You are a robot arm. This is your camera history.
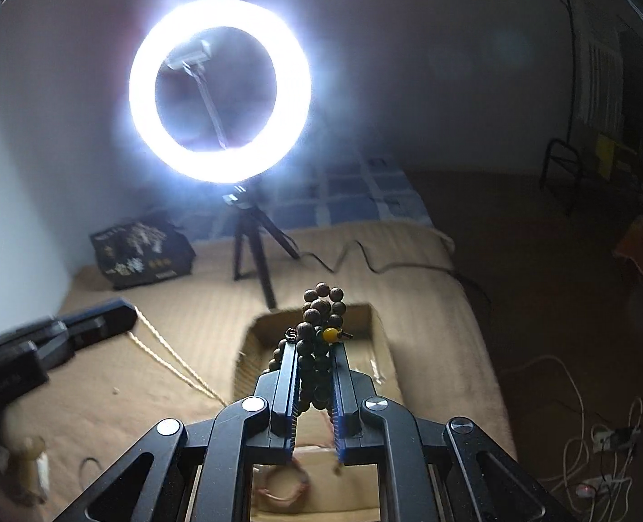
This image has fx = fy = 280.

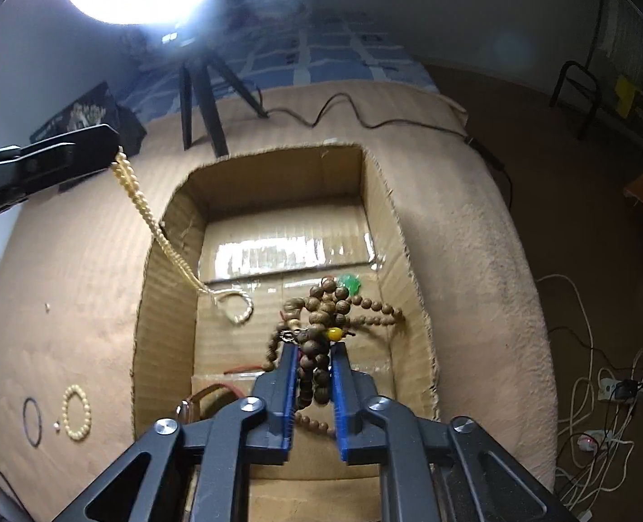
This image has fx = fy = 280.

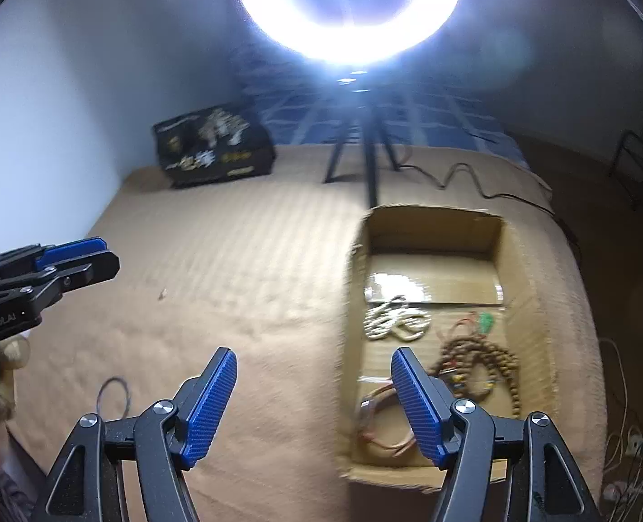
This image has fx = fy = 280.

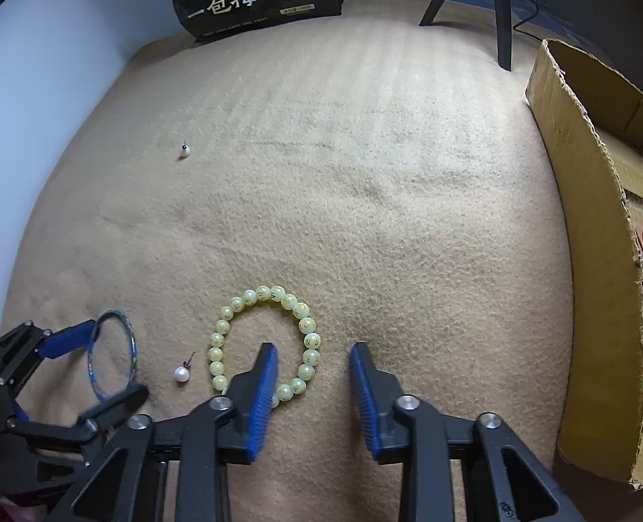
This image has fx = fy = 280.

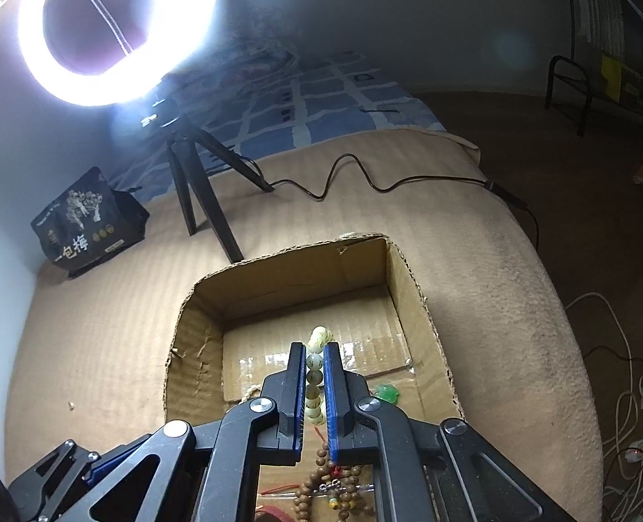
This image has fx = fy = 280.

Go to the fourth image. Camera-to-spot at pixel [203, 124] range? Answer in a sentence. Its depth is about 8.1 inches.
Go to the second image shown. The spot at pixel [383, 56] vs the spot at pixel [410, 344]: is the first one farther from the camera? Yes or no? Yes
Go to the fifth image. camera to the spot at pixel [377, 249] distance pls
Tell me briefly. 7.9 inches or so.
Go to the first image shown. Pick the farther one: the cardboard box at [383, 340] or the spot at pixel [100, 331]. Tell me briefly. The cardboard box at [383, 340].
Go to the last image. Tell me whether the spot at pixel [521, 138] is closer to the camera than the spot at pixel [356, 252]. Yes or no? No
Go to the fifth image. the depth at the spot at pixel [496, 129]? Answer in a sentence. The depth is 37.1 inches.
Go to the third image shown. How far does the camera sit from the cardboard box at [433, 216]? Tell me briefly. Somewhere near 11.3 inches.
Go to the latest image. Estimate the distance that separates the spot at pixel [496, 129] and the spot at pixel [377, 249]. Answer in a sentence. I'd say 46.7 inches.
